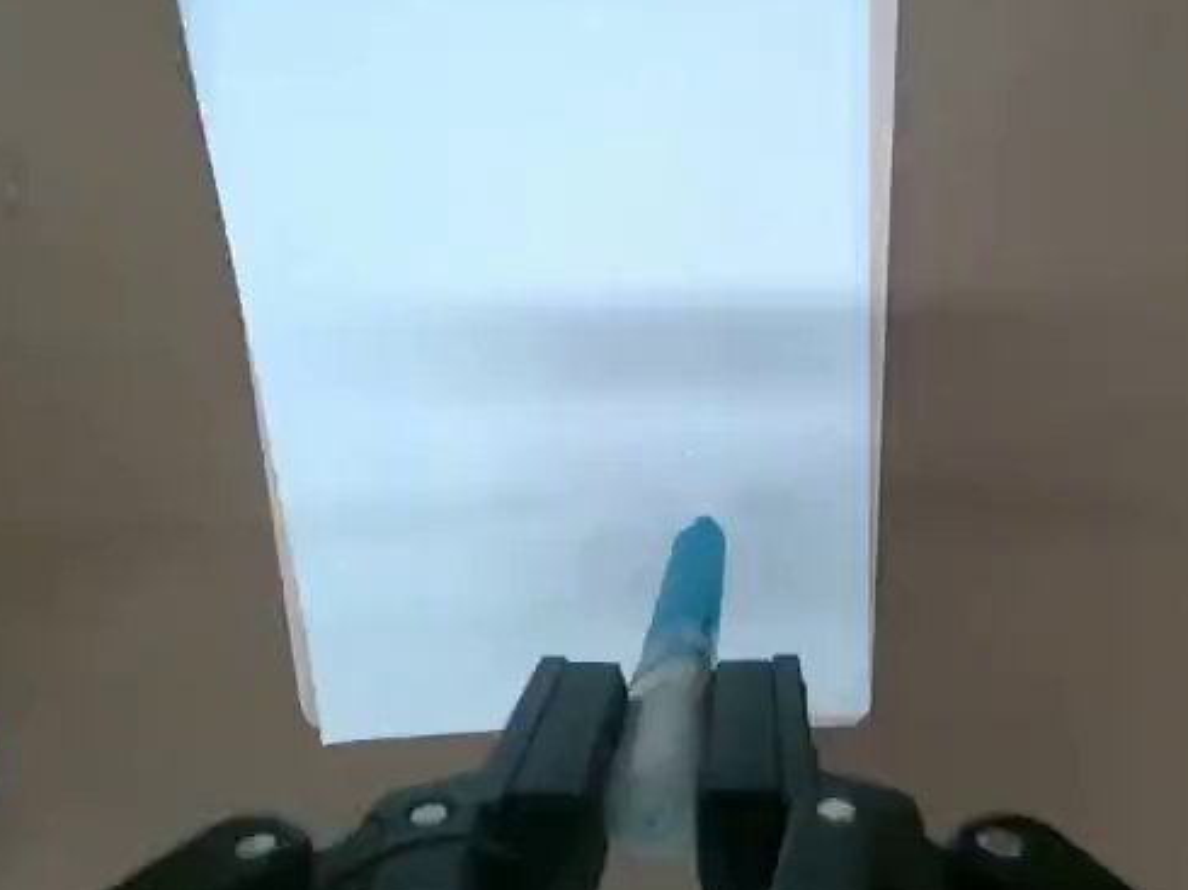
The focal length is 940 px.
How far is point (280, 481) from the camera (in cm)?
33.9
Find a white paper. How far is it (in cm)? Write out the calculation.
Location: (544, 195)
Endpoints: (246, 316), (871, 289)
Size in the image = sqrt((871 - 246)**2 + (316 - 289)**2) = 626 px
Actual size ~ 21.5 cm
Distance = focal length * actual size / size in the image = 940 * 21.5 / 626 = 32.3 cm
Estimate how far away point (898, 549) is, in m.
0.348
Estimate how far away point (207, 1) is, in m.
0.292
